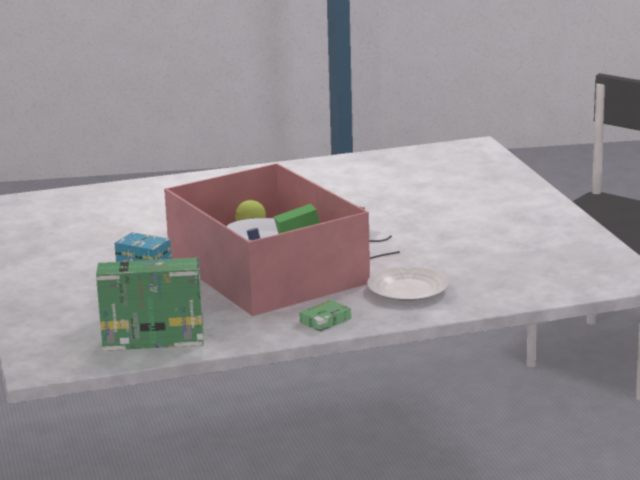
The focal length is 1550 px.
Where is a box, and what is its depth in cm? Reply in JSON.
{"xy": [325, 315], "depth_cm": 323.0}
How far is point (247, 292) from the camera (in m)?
3.293
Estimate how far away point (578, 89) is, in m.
6.724
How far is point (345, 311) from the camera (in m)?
3.252
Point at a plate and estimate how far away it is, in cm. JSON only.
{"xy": [407, 282], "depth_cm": 342.9}
